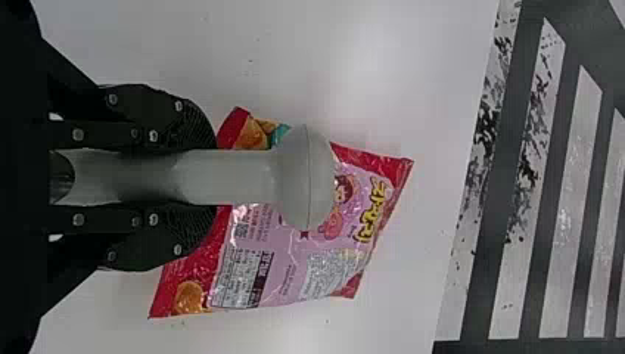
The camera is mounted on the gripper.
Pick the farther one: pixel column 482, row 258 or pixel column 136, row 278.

pixel column 482, row 258

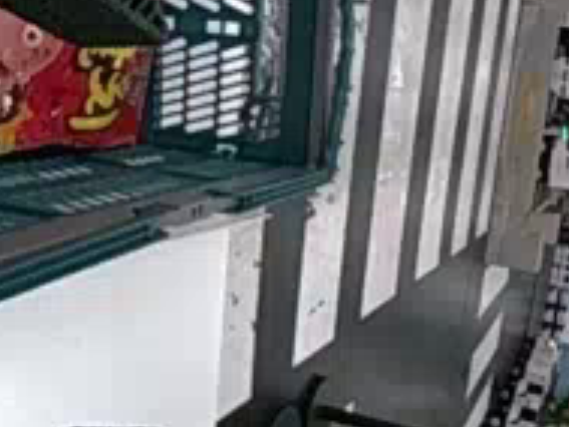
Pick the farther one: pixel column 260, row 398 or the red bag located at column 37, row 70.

pixel column 260, row 398

